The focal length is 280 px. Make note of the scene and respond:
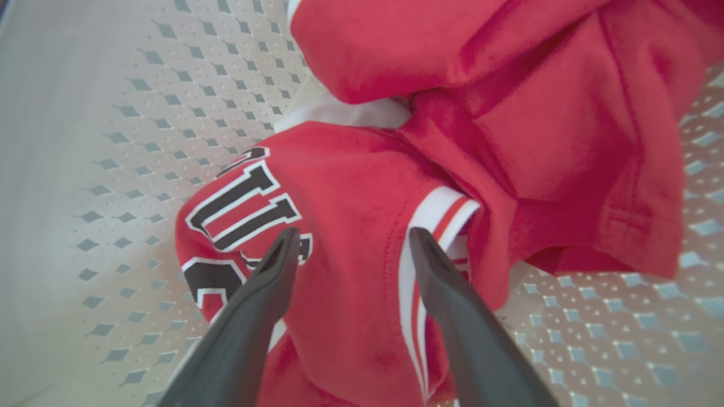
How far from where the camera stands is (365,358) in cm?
11.9

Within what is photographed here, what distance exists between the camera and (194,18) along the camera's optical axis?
0.131 meters

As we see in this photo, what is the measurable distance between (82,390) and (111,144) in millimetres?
114

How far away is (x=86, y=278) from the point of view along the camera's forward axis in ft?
0.441

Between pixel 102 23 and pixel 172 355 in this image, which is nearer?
pixel 102 23

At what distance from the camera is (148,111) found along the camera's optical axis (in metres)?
0.139

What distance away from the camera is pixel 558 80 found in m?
0.104

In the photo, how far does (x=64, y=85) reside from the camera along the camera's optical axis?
104 mm

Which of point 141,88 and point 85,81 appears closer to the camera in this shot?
point 85,81

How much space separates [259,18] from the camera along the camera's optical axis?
15.6 cm

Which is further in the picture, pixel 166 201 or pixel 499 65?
pixel 166 201

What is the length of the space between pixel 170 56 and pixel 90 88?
3.9 cm

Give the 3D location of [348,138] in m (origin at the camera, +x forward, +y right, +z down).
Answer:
(0.146, -0.007, -0.041)

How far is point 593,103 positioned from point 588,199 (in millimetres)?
40

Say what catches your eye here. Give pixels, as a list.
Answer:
- lettered jersey [339, 186]

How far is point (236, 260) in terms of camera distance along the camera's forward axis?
0.171m

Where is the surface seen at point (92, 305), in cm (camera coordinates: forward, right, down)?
(13.3, -13.7, 4.6)

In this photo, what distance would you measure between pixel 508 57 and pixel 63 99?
180 mm
